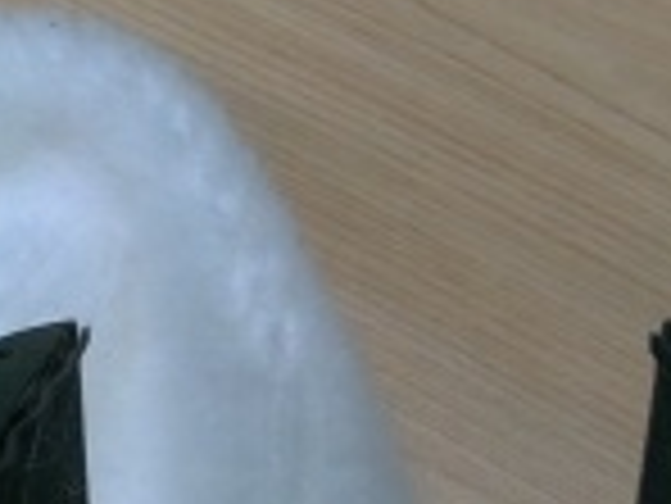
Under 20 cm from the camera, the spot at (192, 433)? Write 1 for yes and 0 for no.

1

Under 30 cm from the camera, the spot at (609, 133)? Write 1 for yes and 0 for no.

1

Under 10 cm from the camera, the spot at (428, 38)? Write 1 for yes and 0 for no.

0

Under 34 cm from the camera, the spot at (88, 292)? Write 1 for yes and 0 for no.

1

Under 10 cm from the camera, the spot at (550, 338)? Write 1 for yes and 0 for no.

0

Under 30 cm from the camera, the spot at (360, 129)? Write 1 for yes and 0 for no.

1

